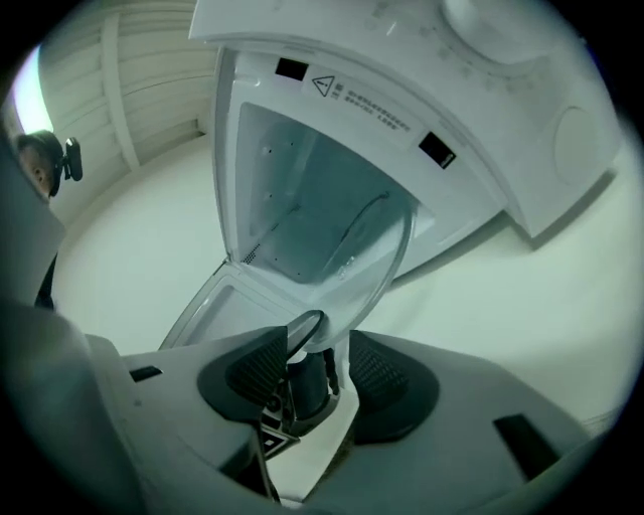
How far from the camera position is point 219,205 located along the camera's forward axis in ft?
0.606

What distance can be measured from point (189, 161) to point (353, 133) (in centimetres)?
179.6

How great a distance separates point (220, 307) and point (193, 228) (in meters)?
0.830

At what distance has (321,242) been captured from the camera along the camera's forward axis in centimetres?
42.1

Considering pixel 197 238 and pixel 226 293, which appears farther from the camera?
pixel 197 238

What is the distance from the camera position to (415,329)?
121 millimetres

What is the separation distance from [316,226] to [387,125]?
14.98 inches

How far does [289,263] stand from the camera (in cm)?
35.3

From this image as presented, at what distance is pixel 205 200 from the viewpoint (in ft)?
2.975

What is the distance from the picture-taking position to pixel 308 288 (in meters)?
0.333

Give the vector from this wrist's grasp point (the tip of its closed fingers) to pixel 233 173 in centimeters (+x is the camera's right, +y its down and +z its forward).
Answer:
(-8.4, -13.9, 3.1)

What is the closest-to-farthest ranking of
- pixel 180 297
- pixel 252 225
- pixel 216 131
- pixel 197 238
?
pixel 216 131 → pixel 252 225 → pixel 180 297 → pixel 197 238

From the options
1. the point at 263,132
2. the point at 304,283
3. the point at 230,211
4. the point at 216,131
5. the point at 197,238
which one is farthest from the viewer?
the point at 197,238

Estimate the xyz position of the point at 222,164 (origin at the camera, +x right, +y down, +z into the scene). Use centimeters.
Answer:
(-10.4, -9.7, 13.3)

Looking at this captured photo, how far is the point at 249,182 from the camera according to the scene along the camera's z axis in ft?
0.572

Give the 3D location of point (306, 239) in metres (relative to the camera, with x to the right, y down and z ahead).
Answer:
(-0.036, -0.040, 0.410)

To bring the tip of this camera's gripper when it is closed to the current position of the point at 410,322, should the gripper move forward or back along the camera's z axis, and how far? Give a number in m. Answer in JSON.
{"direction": "forward", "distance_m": 0.024}

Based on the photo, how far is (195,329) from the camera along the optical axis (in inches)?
8.50

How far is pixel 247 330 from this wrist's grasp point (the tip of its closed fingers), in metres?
0.220

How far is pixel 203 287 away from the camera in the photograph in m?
0.252

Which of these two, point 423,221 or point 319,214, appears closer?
point 423,221

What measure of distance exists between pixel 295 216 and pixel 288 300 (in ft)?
0.794

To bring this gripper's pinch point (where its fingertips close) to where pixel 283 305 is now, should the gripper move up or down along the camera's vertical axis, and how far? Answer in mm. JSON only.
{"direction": "down", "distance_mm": 51}

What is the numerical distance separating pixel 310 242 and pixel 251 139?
300 mm

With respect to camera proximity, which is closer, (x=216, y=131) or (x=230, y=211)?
(x=216, y=131)

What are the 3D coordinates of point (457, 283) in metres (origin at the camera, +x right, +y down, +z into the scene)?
(0.117, 0.024, 0.102)

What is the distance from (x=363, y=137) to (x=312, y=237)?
0.346 m
